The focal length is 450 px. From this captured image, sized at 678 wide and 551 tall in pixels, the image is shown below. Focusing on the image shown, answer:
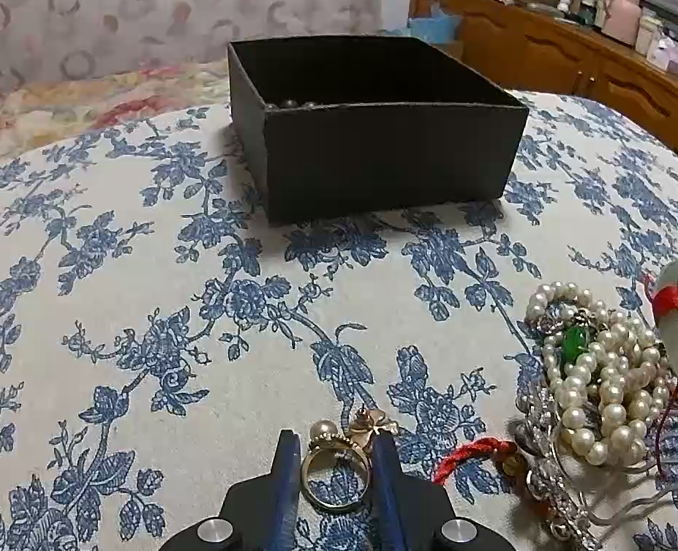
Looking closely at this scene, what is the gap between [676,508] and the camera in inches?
4.39

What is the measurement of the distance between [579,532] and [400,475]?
0.060 m

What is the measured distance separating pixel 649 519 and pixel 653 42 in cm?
164.6

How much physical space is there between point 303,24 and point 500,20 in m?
0.893

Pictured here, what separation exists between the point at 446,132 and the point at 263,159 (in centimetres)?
8.1

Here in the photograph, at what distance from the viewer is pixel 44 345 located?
0.147m

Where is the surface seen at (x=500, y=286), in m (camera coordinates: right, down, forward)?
(0.069, 0.004, 0.185)

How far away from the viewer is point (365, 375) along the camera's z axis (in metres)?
0.148

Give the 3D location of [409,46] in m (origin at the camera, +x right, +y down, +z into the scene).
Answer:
(0.047, -0.158, 0.278)

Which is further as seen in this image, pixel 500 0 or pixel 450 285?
pixel 500 0

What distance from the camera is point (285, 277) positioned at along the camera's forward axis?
0.590 feet

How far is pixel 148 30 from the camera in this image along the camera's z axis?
5.341 feet

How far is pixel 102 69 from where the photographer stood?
1638mm

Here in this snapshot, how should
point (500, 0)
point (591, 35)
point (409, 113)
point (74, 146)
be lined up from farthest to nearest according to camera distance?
1. point (500, 0)
2. point (591, 35)
3. point (74, 146)
4. point (409, 113)

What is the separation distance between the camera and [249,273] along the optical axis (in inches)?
7.08

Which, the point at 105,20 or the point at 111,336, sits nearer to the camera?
the point at 111,336

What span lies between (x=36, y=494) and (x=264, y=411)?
8.2cm

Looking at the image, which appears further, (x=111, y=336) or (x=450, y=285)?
(x=450, y=285)

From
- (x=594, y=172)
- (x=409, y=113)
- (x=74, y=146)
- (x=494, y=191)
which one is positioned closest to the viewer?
(x=409, y=113)

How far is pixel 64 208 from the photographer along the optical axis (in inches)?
8.33

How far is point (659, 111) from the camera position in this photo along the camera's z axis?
3.390ft

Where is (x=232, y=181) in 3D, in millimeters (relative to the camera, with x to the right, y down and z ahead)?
(-56, -51, 231)

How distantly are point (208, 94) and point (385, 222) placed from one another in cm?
100.2
